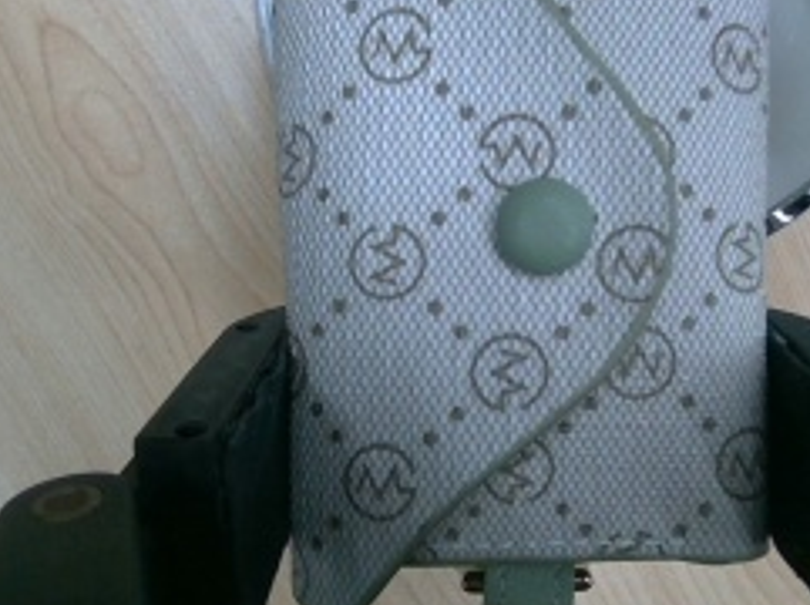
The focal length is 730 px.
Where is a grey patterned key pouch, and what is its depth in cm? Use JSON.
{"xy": [515, 48], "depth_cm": 8.0}
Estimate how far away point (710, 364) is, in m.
0.08
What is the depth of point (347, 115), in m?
0.08
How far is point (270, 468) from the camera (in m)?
0.08
